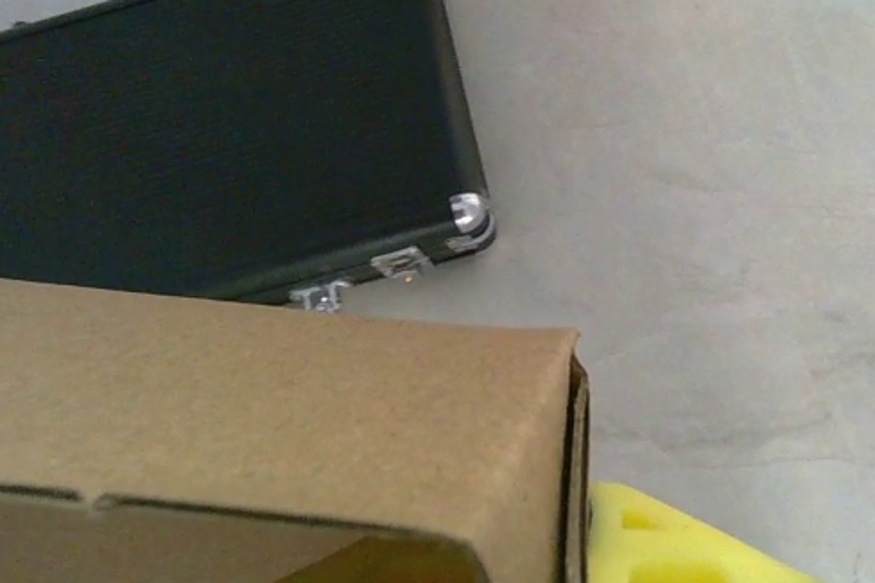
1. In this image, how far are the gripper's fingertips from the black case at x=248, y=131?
349mm.
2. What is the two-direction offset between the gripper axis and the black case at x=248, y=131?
Left by 161mm / down by 35mm.
